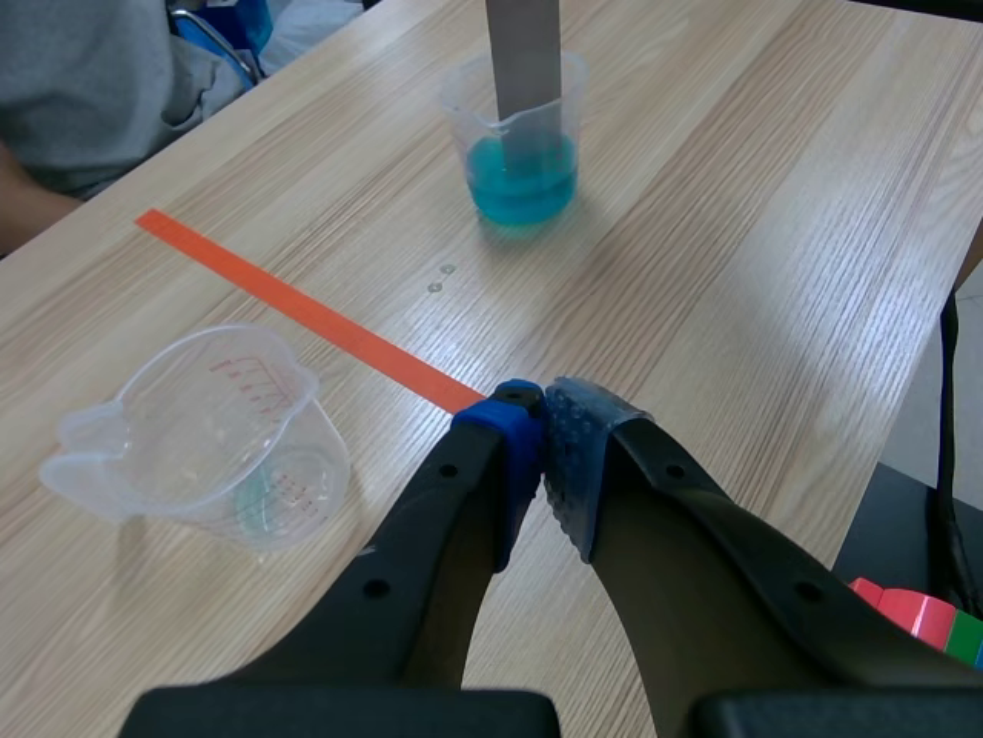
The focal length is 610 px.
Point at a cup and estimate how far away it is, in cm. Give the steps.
Position in the image: (519, 157)
Edges: (455, 138), (578, 138)
Size in the image = 578 - 455 = 123 px
Actual size ≈ 7.8 cm
Depth = focal length × actual size / size in the image = 610 × 7.8 / 123 = 38.7 cm
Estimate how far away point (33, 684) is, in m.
0.286
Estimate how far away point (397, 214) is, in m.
0.449
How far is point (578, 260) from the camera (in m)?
0.402
